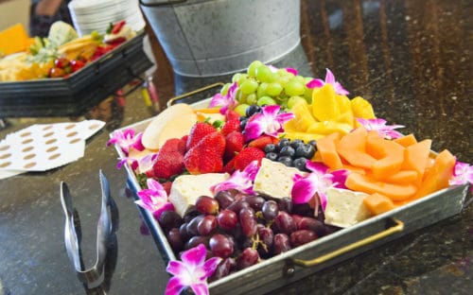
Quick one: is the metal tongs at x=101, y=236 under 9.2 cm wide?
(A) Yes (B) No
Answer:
A
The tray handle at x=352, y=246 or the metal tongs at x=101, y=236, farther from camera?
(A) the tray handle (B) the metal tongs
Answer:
B
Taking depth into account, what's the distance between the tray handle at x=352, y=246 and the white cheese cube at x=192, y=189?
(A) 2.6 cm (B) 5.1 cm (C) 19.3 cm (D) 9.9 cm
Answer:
C
